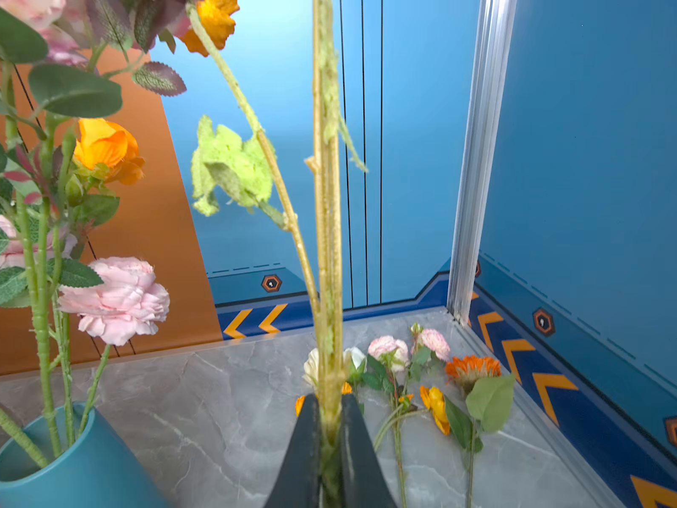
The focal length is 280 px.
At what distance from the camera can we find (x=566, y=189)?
438mm

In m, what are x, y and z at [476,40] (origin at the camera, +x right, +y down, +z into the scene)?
(0.255, -0.372, 0.526)

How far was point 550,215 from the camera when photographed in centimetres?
47.0

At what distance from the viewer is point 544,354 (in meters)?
0.514

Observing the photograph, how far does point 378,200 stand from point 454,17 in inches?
13.07

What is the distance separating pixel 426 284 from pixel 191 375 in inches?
22.28

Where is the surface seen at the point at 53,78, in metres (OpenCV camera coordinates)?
(-0.150, -0.086, 0.142)

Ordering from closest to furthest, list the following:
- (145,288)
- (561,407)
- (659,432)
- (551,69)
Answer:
(145,288) → (659,432) → (551,69) → (561,407)

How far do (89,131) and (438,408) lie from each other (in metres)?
0.566

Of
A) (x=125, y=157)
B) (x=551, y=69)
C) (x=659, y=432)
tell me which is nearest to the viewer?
(x=125, y=157)

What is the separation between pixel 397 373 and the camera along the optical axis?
21.55 inches

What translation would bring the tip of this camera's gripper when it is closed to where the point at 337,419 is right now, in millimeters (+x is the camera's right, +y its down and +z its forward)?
(3, -3, -11)

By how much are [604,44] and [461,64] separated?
0.223 metres

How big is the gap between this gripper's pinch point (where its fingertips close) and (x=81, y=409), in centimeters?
30.9

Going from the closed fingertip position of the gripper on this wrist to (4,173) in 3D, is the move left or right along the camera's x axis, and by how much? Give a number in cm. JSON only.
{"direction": "left", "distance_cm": 21.5}

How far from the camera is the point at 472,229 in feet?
2.119

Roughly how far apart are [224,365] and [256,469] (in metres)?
0.220

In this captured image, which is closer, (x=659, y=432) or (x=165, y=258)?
(x=659, y=432)

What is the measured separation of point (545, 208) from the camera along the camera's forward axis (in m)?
0.479

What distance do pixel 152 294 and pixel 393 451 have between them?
392 millimetres

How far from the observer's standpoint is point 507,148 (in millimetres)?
540

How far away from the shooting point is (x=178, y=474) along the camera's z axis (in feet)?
1.371

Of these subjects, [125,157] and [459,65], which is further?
[459,65]

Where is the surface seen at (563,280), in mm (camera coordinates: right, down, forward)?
(354, 38, 461)

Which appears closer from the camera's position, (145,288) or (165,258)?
(145,288)

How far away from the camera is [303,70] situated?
19.54 inches

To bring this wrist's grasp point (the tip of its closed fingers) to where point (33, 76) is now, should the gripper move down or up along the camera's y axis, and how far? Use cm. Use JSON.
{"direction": "up", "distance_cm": 13.4}
